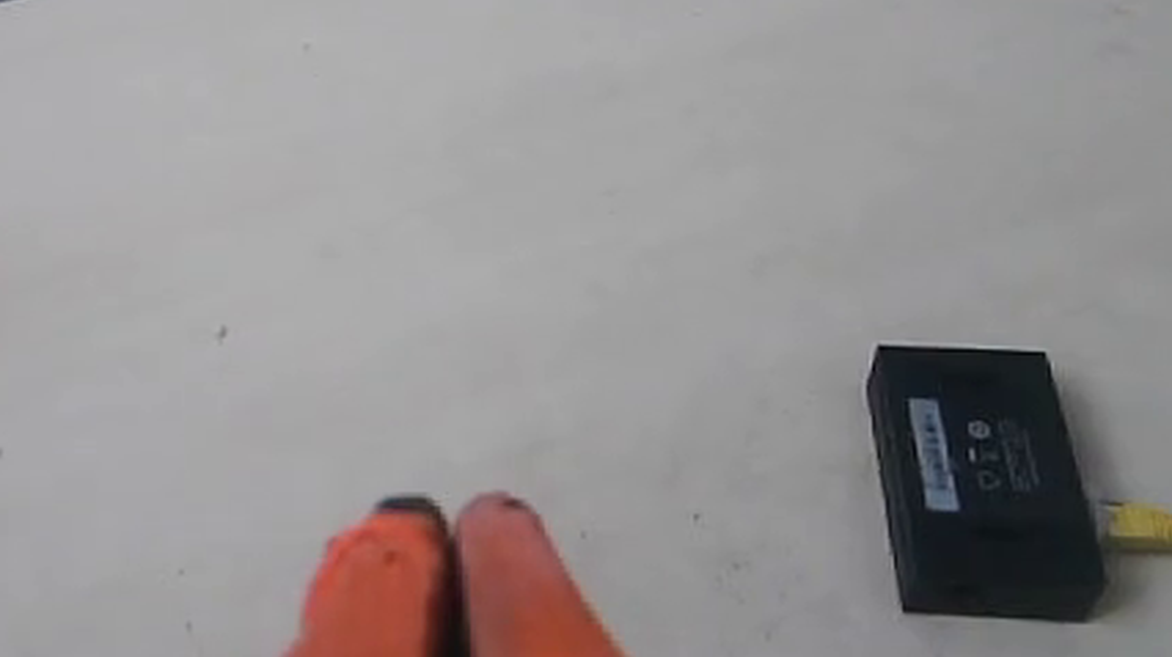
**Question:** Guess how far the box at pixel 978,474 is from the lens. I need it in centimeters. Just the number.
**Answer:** 41

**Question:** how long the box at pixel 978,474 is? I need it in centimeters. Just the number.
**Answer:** 8

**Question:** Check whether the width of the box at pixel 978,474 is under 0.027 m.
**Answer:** nope

